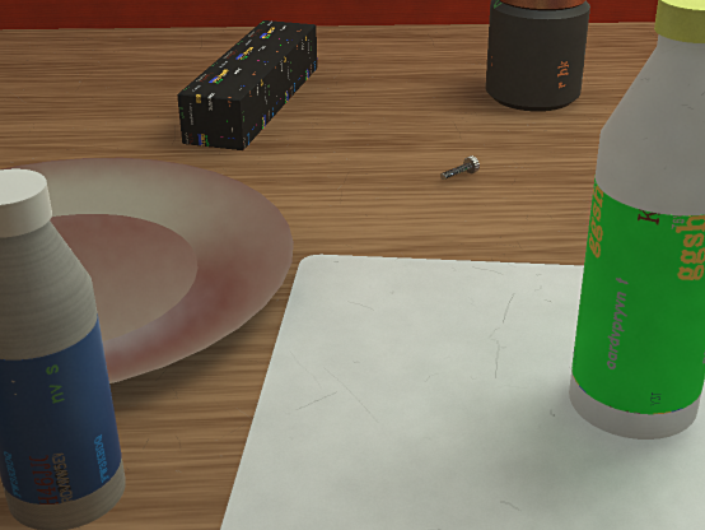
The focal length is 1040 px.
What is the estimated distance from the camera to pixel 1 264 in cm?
38.2

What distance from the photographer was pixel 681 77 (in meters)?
0.408

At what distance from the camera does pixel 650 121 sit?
415 mm

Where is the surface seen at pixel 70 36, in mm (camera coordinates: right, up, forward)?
(-267, 216, 1001)

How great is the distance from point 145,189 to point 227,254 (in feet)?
0.341

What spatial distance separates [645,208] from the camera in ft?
1.390

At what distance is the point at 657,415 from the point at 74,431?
258mm

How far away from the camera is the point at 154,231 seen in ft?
2.144

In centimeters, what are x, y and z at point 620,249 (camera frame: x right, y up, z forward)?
(11.4, 0.7, 43.9)

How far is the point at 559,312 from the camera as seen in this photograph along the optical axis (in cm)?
57.5

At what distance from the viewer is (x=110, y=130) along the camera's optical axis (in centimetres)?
80.5

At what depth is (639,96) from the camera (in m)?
0.420

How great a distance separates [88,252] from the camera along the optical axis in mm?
631

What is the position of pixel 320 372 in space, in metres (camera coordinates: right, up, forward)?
(-0.017, -0.055, 0.529)
